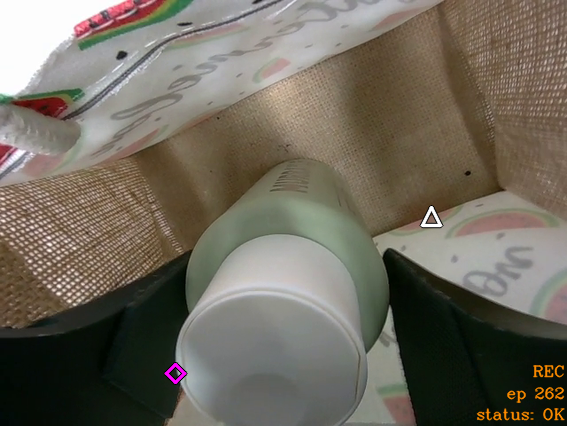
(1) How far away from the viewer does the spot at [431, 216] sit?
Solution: 21.3 cm
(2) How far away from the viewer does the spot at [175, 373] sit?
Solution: 11.7 cm
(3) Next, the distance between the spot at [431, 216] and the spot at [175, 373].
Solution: 16.7 cm
